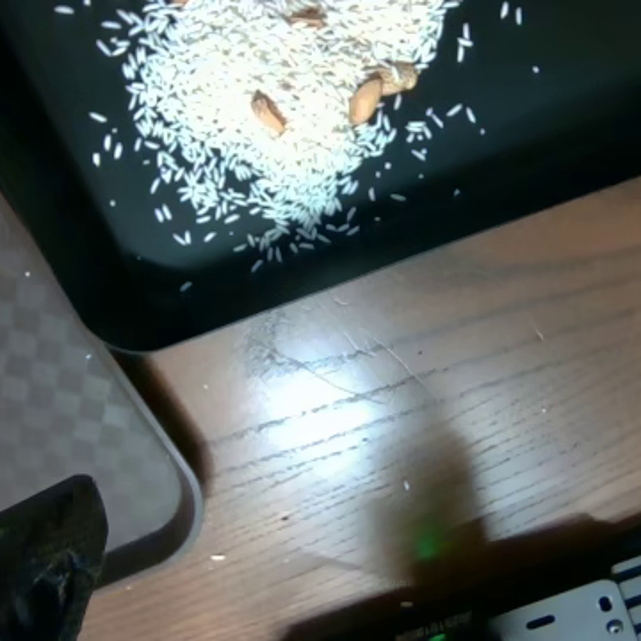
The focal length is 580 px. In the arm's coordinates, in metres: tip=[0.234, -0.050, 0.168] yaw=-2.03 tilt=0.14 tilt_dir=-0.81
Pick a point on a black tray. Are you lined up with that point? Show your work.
Black tray: at (632, 100)
Where the gripper would land: (364, 276)
Error right in the picture: about 0.115 m
Error up in the picture: about 0.078 m
Picture right, in the arm's axes = (cos(yaw), sin(yaw)) = (cos(-2.03), sin(-2.03)) = (-0.443, -0.896)
Picture up, in the arm's axes = (-sin(yaw), cos(yaw)) = (0.896, -0.443)
Move = error right * picture right + error up * picture up = 0.115 * (-0.443, -0.896) + 0.078 * (0.896, -0.443) = (0.019, -0.138) m
New position = tip + move = (0.234, -0.050) + (0.019, -0.138) = (0.253, -0.188) m
Length of the move = sqrt(0.019^2 + (-0.138)^2) = 0.139 m
Lined up (within 0.02 m)? 0.139 >= 0.02, so no
